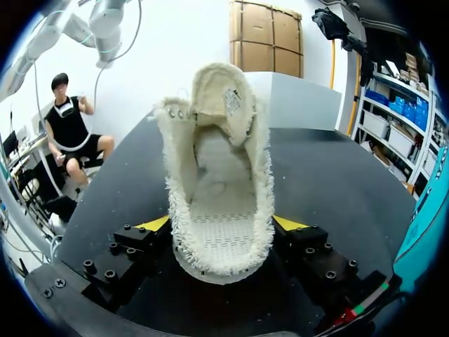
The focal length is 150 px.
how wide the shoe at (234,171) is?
7.4 cm
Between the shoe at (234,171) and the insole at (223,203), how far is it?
5.0 cm
